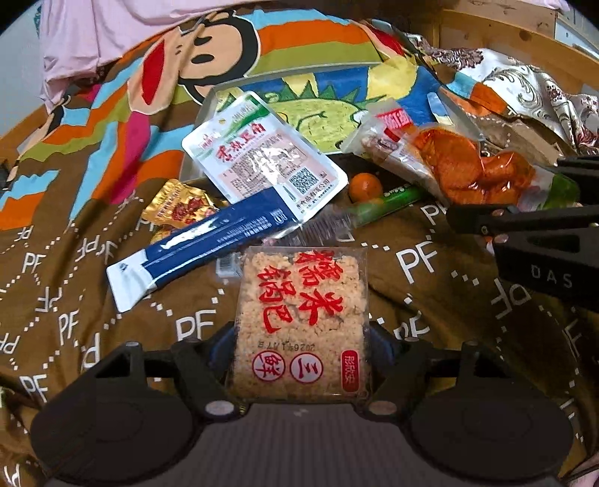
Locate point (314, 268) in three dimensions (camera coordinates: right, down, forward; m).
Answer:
(0.007, 0.004, 0.151)

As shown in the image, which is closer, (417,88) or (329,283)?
(329,283)

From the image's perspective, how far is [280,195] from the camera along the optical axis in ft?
0.800

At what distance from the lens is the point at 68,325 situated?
0.170 m

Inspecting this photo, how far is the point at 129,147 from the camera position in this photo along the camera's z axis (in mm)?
309

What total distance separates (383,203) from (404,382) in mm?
188

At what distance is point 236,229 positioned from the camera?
8.71 inches

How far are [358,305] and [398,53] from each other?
1.807ft

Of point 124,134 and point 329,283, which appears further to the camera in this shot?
point 124,134

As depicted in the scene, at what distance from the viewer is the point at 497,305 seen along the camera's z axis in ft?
0.501

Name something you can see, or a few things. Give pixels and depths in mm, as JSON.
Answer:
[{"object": "square rice-cracker pack", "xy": [301, 321], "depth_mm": 134}, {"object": "blue sachet", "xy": [210, 239], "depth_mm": 215}, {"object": "brown blanket", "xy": [411, 270], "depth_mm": 185}]

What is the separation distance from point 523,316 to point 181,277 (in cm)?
25.5

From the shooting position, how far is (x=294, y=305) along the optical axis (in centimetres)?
13.9

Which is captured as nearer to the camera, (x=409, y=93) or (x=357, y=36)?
(x=409, y=93)

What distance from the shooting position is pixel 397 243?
20.4cm

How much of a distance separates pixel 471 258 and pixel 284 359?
5.92 inches

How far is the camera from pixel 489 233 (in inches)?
4.36

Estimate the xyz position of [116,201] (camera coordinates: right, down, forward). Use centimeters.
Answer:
(-23.6, -7.5, 29.0)
